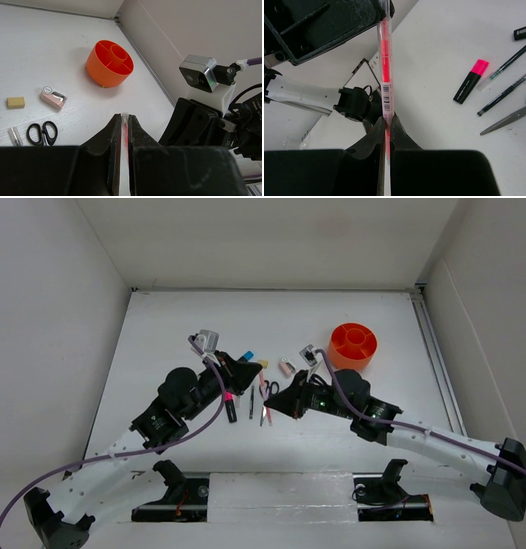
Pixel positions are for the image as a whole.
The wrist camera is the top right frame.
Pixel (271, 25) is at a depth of 118 millimetres.
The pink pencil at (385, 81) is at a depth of 126 millimetres.
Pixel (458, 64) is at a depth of 399 millimetres.
